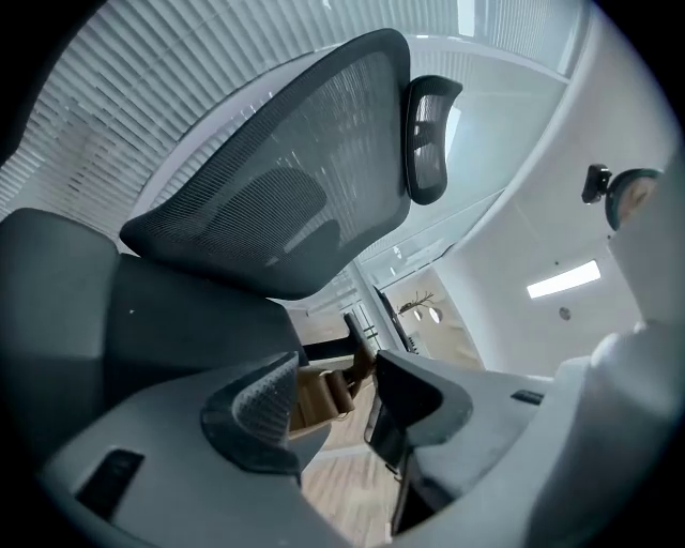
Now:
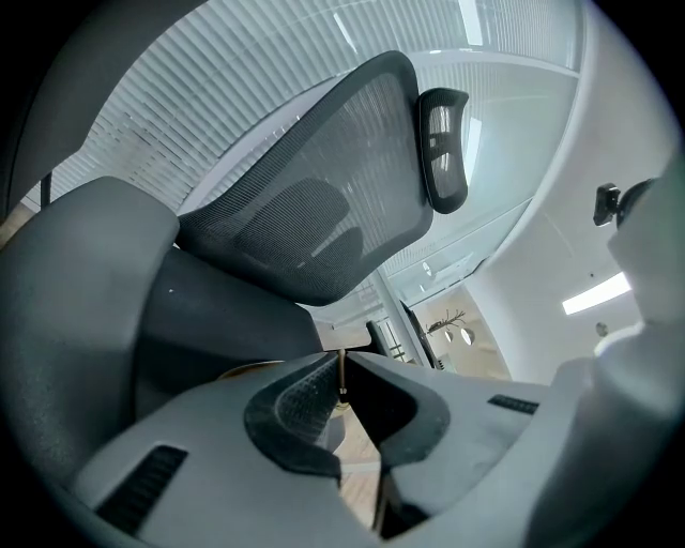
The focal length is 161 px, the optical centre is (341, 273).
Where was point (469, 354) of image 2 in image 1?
[438, 332]
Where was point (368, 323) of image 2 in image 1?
[346, 314]
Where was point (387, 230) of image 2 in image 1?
[364, 221]
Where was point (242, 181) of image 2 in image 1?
[205, 170]
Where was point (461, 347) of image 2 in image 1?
[430, 325]
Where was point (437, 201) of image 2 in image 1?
[416, 192]
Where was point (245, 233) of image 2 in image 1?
[209, 230]
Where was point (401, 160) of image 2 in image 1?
[384, 148]
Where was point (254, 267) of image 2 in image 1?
[221, 266]
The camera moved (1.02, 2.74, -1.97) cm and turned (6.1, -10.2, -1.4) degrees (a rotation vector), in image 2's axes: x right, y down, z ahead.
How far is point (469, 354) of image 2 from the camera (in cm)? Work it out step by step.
In image 1: (438, 332)
Lens distortion: too large to triangulate
Depth: about 341.1 cm
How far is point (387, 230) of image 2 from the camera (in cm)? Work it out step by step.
In image 1: (364, 221)
Lens distortion: small
Corrected for the turn = (364, 221) rotated by (-6.1, 10.2, 1.4) degrees = (394, 239)
Shift in y = 239 - 230 = 9 px, too small to triangulate
Depth: about 44.5 cm
